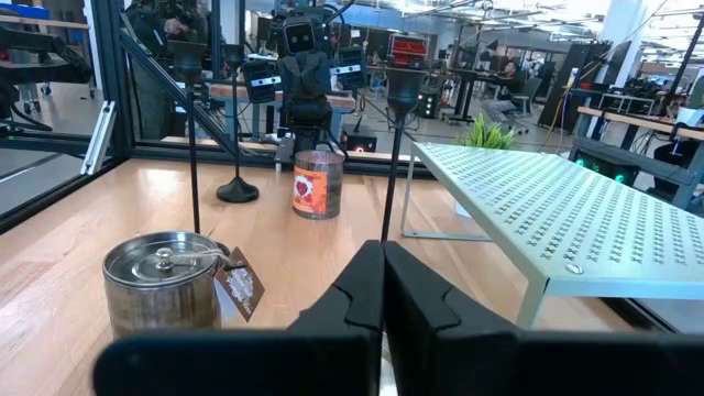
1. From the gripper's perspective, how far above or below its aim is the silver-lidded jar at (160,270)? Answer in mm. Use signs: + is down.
+81
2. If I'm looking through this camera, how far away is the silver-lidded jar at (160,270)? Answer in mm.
251
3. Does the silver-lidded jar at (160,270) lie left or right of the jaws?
left
